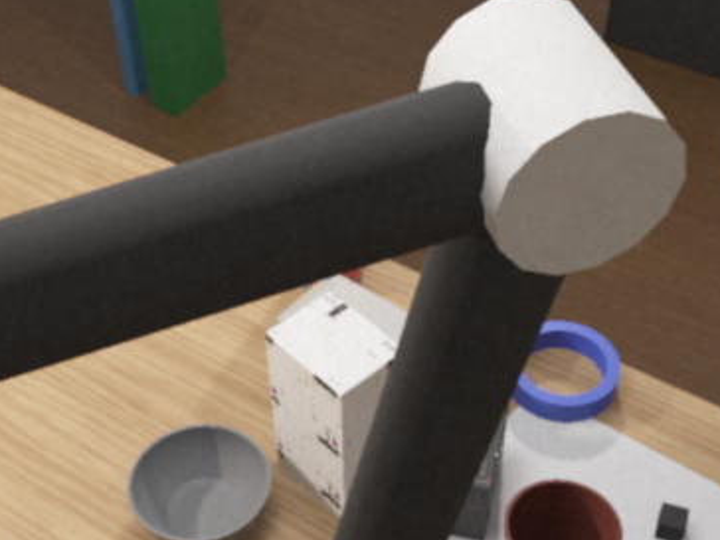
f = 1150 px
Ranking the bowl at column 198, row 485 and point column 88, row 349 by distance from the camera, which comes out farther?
bowl at column 198, row 485
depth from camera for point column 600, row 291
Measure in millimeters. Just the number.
2251
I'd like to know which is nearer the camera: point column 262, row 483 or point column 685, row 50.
point column 262, row 483
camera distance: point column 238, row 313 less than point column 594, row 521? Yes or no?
No.
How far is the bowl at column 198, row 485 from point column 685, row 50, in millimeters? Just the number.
2132
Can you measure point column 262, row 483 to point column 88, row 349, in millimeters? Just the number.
639
